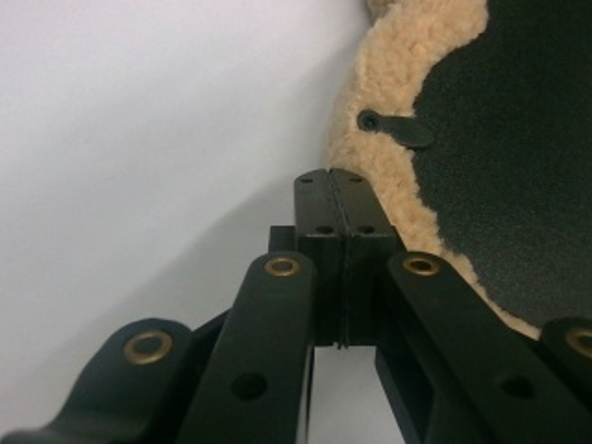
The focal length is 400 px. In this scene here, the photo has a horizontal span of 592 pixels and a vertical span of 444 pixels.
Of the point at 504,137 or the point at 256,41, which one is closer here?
the point at 504,137

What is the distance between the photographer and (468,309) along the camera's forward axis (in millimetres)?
60

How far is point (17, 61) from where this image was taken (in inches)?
4.63

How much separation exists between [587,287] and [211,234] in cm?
10.0

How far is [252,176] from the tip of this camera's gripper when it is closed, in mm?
25

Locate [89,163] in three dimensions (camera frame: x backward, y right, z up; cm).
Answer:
(-11.3, -5.8, 1.6)

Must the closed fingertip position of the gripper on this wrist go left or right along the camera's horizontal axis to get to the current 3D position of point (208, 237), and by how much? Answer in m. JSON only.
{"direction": "left", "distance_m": 0.031}

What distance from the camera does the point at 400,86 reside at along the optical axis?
106 millimetres

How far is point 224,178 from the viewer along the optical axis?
0.391 feet

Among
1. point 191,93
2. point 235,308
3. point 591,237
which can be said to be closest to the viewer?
point 235,308

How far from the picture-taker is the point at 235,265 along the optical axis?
11.2 cm

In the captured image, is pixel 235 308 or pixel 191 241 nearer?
pixel 235 308

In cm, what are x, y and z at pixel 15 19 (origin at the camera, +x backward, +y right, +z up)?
(-12.1, -8.4, 6.1)

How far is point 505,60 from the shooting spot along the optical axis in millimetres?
113

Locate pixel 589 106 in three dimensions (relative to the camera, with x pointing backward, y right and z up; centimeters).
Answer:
(-11.3, 8.4, 3.3)

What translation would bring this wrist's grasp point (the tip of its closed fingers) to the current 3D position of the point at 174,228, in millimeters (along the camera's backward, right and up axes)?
(-4, -40, -6)

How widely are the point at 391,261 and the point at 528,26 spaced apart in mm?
95

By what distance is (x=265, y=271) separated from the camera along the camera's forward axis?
0.230 feet

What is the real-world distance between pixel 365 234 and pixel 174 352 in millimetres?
38

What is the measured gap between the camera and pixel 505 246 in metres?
0.10

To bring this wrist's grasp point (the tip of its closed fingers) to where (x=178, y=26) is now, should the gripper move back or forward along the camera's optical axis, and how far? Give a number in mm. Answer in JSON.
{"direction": "forward", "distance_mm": 24}

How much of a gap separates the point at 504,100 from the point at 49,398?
0.14 metres

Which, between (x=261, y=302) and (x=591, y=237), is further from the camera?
(x=591, y=237)

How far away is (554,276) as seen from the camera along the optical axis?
0.10 meters

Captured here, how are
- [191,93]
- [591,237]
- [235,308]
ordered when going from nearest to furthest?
[235,308] < [591,237] < [191,93]

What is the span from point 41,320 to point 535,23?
0.16 meters
